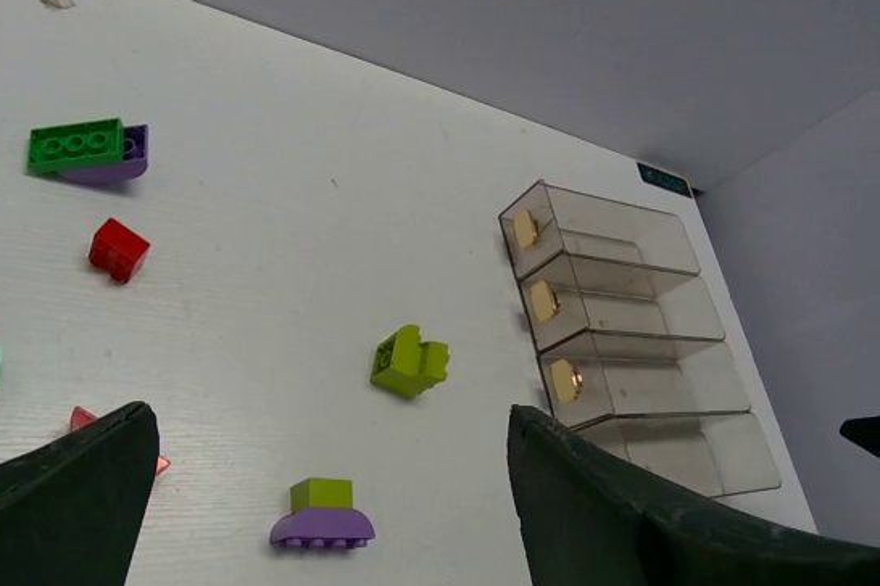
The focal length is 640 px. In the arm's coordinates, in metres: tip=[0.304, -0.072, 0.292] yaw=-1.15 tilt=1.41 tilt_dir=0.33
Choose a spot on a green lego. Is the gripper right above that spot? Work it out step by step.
Green lego: at (408, 366)
Going straight down, the gripper lands at: (109, 578)
Error right in the picture ≈ 0.184 m
Error up in the picture ≈ 0.166 m
Picture right, in the arm's axes = (cos(yaw), sin(yaw)) = (cos(-1.15), sin(-1.15)) = (0.408, -0.913)
Picture up, in the arm's axes = (-sin(yaw), cos(yaw)) = (0.913, 0.408)
Move = error right * picture right + error up * picture up = 0.184 * (0.408, -0.913) + 0.166 * (0.913, 0.408) = (0.227, -0.100) m
Target = tip + move = (0.304, -0.072) + (0.227, -0.100) = (0.531, -0.172) m
Distance to move = sqrt(0.227^2 + (-0.100)^2) = 0.248 m
Lined up (within 0.02 m)? 0.248 >= 0.02, so no
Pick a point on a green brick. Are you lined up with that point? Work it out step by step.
Green brick: at (316, 493)
Going straight down, the gripper lands at: (109, 578)
Error right in the picture ≈ 0.115 m
Error up in the picture ≈ 0.059 m
Picture right, in the arm's axes = (cos(yaw), sin(yaw)) = (cos(-1.15), sin(-1.15)) = (0.408, -0.913)
Picture up, in the arm's axes = (-sin(yaw), cos(yaw)) = (0.913, 0.408)
Move = error right * picture right + error up * picture up = 0.115 * (0.408, -0.913) + 0.059 * (0.913, 0.408) = (0.101, -0.081) m
Target = tip + move = (0.304, -0.072) + (0.101, -0.081) = (0.405, -0.153) m
Distance to move = sqrt(0.101^2 + (-0.081)^2) = 0.129 m
Lined up (within 0.02 m)? 0.129 >= 0.02, so no
